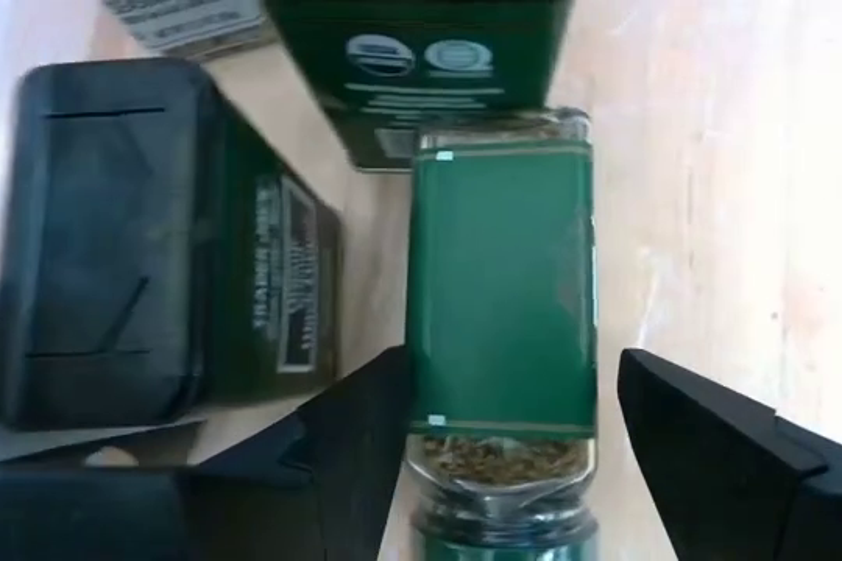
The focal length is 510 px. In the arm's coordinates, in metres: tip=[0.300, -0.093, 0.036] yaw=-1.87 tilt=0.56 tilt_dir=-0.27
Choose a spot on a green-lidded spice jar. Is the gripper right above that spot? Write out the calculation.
Green-lidded spice jar: at (502, 452)
Where the gripper would land: (500, 373)
Offset right in the picture ~ 0.000 m
Offset up in the picture ~ -0.017 m
Picture right, in the arm's axes = (cos(yaw), sin(yaw)) = (cos(-1.87), sin(-1.87)) = (-0.295, -0.956)
Picture up, in the arm's axes = (-sin(yaw), cos(yaw)) = (0.956, -0.295)
Move = offset right * picture right + offset up * picture up = 0.000 * (-0.295, -0.956) + (-0.017) * (0.956, -0.295) = (-0.016, 0.005) m
New position = tip + move = (0.300, -0.093) + (-0.016, 0.005) = (0.284, -0.088) m
Length of the move = sqrt((-0.016)**2 + 0.005**2) = 0.017 m
Lined up (within 0.02 m)? 0.017 < 0.02, so yes
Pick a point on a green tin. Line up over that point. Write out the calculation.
Green tin: at (406, 61)
Where the gripper would land: (500, 373)
Offset right in the picture ~ -0.018 m
Offset up in the picture ~ 0.057 m
Picture right, in the arm's axes = (cos(yaw), sin(yaw)) = (cos(-1.87), sin(-1.87)) = (-0.295, -0.956)
Picture up, in the arm's axes = (-sin(yaw), cos(yaw)) = (0.956, -0.295)
Move = offset right * picture right + offset up * picture up = -0.018 * (-0.295, -0.956) + 0.057 * (0.956, -0.295) = (0.060, 0.000) m
New position = tip + move = (0.300, -0.093) + (0.060, 0.000) = (0.360, -0.093) m
Length of the move = sqrt(0.060**2 + 0.000**2) = 0.060 m
Lined up before moving (within 0.02 m)? 0.060 >= 0.02, so no
